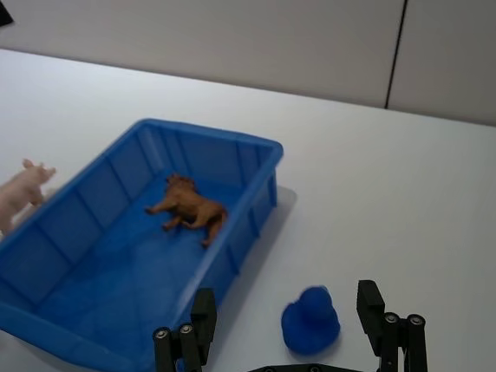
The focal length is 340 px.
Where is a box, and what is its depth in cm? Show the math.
Location: (114, 287)
Endpoints: (58, 190), (229, 286)
Span in pixels = sqrt((229 - 58)^2 + (286 - 190)^2) = 196 px
Physical span: about 18.3 cm
Distance from the camera = focal length * physical span / span in pixels = 340 * 18.3 / 196 = 31.7 cm
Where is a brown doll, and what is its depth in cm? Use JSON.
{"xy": [189, 205], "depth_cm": 35.4}
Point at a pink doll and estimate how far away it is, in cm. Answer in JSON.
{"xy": [22, 186], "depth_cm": 36.9}
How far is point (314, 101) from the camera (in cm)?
53.2
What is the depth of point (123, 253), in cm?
34.9
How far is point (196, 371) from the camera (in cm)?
13.2
